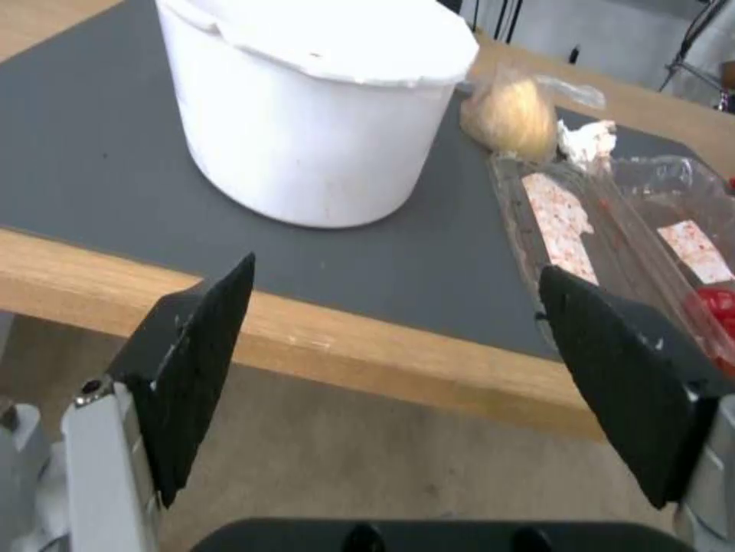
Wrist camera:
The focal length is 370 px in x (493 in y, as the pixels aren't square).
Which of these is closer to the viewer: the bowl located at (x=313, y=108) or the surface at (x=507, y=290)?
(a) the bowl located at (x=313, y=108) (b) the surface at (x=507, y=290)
(a) the bowl located at (x=313, y=108)
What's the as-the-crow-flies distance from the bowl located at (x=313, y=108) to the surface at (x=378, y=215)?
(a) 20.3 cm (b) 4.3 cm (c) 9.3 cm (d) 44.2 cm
(c) 9.3 cm
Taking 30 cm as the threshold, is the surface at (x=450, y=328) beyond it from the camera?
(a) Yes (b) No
(b) No
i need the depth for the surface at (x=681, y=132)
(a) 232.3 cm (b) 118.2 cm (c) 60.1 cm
(c) 60.1 cm
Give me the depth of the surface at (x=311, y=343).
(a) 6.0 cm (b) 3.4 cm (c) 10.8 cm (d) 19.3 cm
(d) 19.3 cm
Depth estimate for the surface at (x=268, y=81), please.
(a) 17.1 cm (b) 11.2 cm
(a) 17.1 cm
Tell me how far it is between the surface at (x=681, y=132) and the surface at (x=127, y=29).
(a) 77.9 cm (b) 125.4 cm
(a) 77.9 cm
